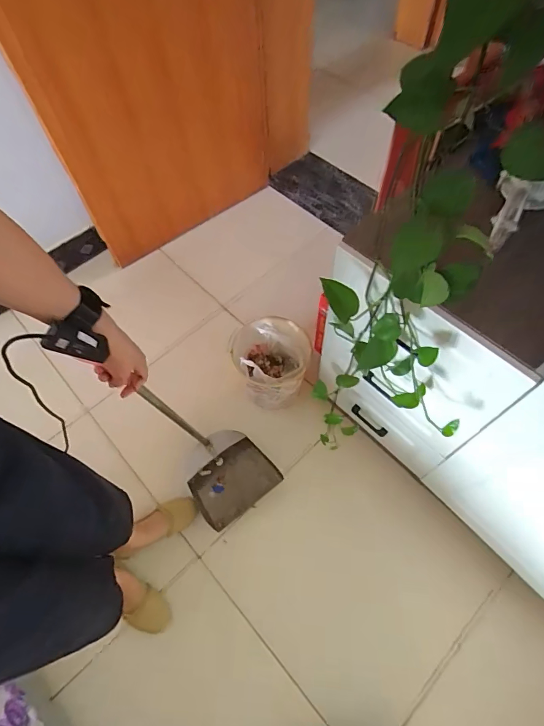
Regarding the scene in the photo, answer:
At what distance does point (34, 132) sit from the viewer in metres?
1.045

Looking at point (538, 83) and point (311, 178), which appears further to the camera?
point (311, 178)

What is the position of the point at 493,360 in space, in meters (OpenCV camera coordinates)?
(0.350, -0.004, 0.629)

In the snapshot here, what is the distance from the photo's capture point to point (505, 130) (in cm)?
64.5

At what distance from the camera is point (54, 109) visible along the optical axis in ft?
4.526

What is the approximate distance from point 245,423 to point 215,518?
27.1 cm

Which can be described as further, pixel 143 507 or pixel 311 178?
pixel 311 178

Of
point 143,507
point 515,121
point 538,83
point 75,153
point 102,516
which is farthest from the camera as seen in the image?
point 75,153

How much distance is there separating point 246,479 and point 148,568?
35.6 centimetres

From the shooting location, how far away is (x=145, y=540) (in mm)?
1086

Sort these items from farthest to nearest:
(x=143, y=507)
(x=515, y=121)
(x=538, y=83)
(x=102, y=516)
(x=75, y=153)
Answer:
1. (x=75, y=153)
2. (x=143, y=507)
3. (x=102, y=516)
4. (x=515, y=121)
5. (x=538, y=83)

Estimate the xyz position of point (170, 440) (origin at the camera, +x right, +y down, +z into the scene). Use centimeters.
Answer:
(-30.7, 23.4, 120.9)

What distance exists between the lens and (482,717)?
964 millimetres

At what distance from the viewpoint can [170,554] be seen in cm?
109.3

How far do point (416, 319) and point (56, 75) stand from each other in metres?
1.424

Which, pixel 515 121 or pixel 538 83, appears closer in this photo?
pixel 538 83

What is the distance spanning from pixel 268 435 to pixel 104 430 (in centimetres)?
52.3

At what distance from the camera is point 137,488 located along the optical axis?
1.171 m

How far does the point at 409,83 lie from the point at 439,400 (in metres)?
0.556

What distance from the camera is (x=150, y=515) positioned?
3.689 ft

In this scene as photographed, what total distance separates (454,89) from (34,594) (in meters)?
0.824

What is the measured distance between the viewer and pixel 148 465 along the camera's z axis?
119.6cm

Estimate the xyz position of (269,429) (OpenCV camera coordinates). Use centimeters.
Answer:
(-0.6, 18.9, 113.9)
